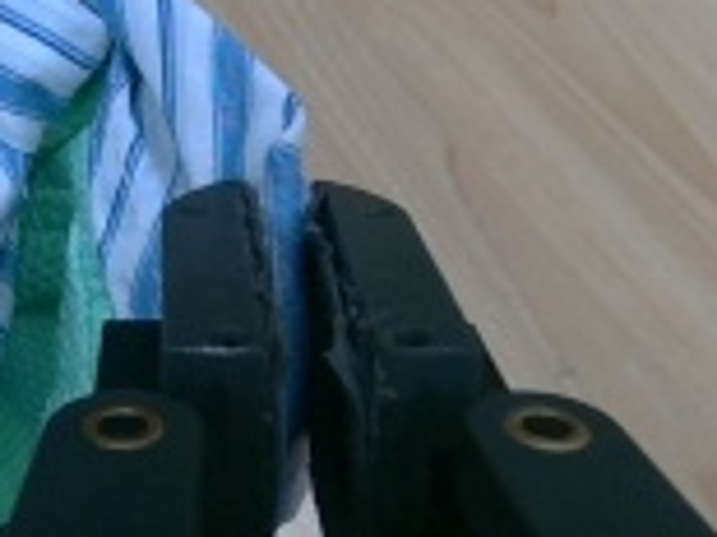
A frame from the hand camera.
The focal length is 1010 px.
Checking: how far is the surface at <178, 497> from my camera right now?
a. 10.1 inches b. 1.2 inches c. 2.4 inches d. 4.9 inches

c

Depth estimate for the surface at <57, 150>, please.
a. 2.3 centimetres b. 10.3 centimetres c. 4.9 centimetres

b

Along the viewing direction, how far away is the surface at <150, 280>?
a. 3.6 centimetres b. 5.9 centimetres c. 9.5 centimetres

c

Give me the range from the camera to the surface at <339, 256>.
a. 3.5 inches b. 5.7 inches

a

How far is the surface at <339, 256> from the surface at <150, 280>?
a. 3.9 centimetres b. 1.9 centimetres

b

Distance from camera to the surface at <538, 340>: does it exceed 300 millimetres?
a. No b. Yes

a

